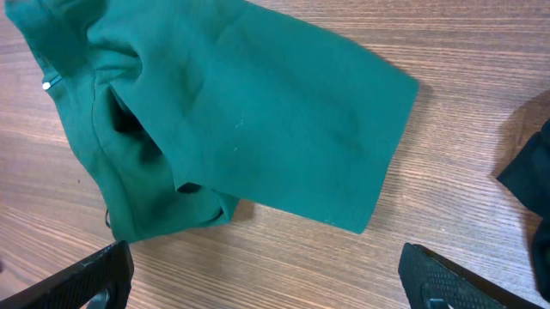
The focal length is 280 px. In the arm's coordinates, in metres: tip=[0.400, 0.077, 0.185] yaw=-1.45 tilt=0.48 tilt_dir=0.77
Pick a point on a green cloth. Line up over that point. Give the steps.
Green cloth: at (216, 97)
Going straight down, the gripper lands at: (327, 184)
Gap right in the image: about -0.106 m
Gap up in the image: about 0.081 m
Image right, in the arm's axes = (cos(yaw), sin(yaw)) = (cos(-1.45), sin(-1.45)) = (0.121, -0.993)
Image up, in the arm's axes = (-sin(yaw), cos(yaw)) = (0.993, 0.121)
Move = gap right * image right + gap up * image up = -0.106 * (0.121, -0.993) + 0.081 * (0.993, 0.121) = (0.068, 0.115) m
Target = tip + move = (0.400, 0.077) + (0.068, 0.115) = (0.468, 0.192) m
Length of the move = sqrt(0.068^2 + 0.115^2) = 0.134 m
Lined up already (within 0.02 m)? 0.134 >= 0.02, so no
